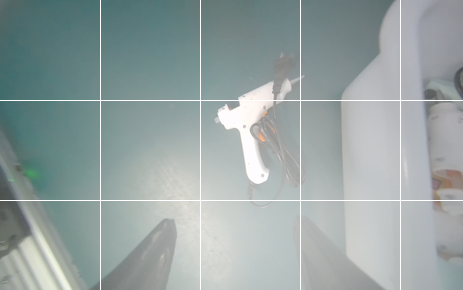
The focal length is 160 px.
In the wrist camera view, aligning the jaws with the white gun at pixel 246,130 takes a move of 0.018 m right and 0.001 m up.
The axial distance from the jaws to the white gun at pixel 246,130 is 0.130 m.
